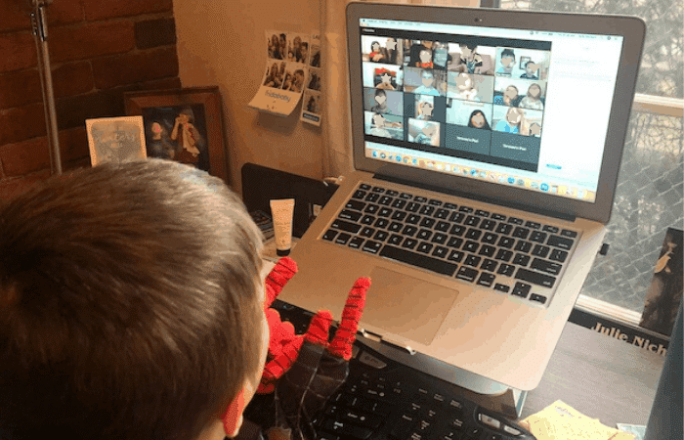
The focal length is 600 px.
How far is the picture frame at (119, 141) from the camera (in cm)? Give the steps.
Endpoints: (87, 142), (145, 135)
True span ≈ 11.5 cm
Apparent span = sqrt((145 - 87)^2 + (142 - 135)^2) = 58 px
Distance = focal length * true span / apparent span = 600 * 11.5 / 58 = 119.0 cm
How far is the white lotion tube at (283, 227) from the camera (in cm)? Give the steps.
Endpoints: (281, 199), (285, 256)
True span ≈ 10.5 cm
Apparent span = sqrt((285 - 281)^2 + (256 - 199)^2) = 57 px
Distance = focal length * true span / apparent span = 600 * 10.5 / 57 = 110.5 cm
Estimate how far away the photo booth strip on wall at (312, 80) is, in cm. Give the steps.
Endpoints: (311, 34), (310, 124)
True span ≈ 18.0 cm
Apparent span = sqrt((311 - 310)^2 + (124 - 34)^2) = 90 px
Distance = focal length * true span / apparent span = 600 * 18.0 / 90 = 120.0 cm
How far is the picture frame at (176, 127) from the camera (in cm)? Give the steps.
Endpoints: (126, 115), (222, 115)
True span ≈ 20.9 cm
Apparent span = 222 - 126 = 96 px
Distance = focal length * true span / apparent span = 600 * 20.9 / 96 = 130.6 cm
